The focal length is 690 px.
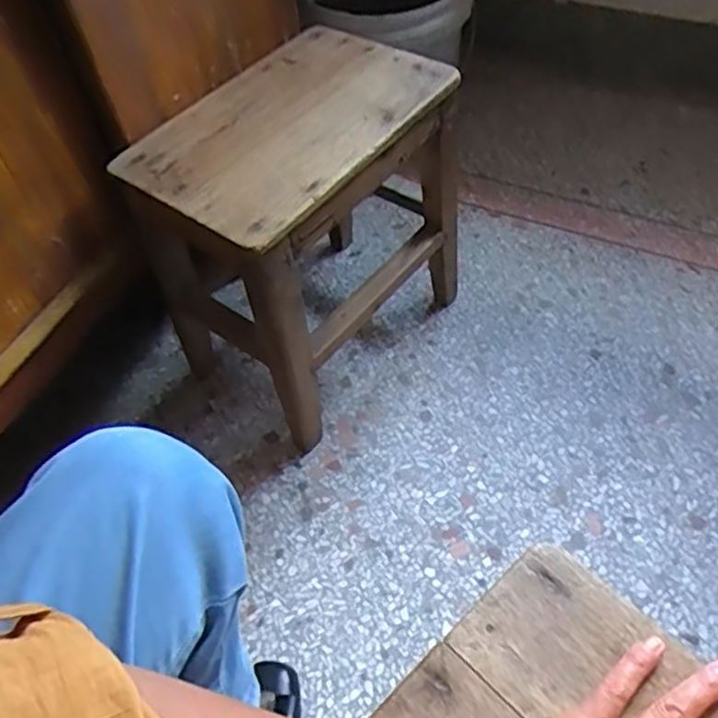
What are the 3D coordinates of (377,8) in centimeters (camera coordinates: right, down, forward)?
(3.0, -54.9, 108.1)

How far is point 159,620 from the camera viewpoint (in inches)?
14.63

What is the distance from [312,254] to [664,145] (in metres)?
0.644

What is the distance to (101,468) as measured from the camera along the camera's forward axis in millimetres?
376

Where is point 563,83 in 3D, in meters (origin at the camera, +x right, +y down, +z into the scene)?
(0.381, -0.514, 1.285)

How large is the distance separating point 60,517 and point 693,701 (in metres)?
0.338

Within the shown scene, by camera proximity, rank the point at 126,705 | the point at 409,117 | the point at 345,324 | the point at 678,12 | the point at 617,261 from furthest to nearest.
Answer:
1. the point at 678,12
2. the point at 617,261
3. the point at 345,324
4. the point at 409,117
5. the point at 126,705

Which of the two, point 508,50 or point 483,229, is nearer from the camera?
point 483,229

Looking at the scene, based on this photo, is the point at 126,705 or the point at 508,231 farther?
the point at 508,231

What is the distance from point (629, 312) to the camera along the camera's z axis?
96.2cm

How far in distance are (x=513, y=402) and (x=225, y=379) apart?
38.1cm

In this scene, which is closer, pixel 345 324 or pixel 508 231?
pixel 345 324

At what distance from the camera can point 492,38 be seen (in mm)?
1196

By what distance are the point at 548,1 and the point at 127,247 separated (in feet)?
2.900

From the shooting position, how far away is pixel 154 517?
0.373 meters

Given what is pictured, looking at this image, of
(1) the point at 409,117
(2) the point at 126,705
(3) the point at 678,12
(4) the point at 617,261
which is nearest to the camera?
(2) the point at 126,705

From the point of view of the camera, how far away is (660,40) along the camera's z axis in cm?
123.1

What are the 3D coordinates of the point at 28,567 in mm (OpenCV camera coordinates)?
(-176, 111, 366)

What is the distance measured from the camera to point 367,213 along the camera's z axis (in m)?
1.113

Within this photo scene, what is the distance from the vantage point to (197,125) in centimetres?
72.9

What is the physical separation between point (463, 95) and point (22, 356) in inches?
35.65

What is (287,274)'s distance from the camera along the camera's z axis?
2.123 ft

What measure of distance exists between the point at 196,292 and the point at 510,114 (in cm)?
72.8
